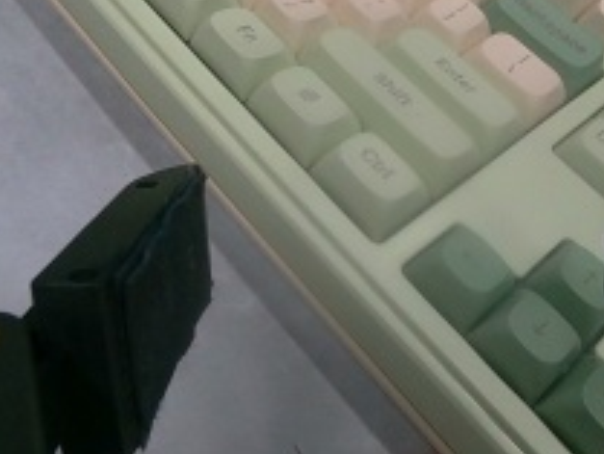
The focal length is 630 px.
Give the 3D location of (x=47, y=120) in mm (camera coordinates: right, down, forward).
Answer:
(-63, -27, 163)

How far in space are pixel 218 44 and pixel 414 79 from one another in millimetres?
50

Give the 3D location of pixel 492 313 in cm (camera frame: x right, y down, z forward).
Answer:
(3.9, 1.8, 12.7)

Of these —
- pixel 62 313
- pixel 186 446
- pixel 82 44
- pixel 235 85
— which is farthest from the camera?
pixel 82 44

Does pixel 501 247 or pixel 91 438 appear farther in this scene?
pixel 501 247

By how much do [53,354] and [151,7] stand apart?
4.61 inches

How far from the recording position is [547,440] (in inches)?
4.64

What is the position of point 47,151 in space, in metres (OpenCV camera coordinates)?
(-0.061, -0.019, 0.158)

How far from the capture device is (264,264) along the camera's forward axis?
0.153 metres

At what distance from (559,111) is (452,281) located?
0.067 meters

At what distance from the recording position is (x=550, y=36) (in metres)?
0.167

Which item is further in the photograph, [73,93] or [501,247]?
[73,93]

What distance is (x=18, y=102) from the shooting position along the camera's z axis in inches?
6.45

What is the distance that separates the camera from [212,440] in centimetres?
13.0

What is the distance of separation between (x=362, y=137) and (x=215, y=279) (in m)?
0.047

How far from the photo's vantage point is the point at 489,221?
0.468 ft

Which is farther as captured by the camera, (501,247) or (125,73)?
(125,73)

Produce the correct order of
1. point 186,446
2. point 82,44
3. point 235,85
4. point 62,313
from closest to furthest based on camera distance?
point 62,313
point 186,446
point 235,85
point 82,44

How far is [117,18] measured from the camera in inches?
6.27

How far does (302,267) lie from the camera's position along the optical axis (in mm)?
142

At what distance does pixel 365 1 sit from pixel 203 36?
1.75 inches

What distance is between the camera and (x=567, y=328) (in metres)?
0.124

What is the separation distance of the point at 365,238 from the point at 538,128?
60 mm
